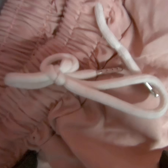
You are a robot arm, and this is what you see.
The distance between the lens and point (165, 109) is 3 inches.
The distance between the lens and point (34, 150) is 4 inches.
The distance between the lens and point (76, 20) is 3 inches.
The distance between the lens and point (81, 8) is 3 inches.
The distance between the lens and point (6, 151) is 4 inches.
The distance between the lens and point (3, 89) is 4 inches.
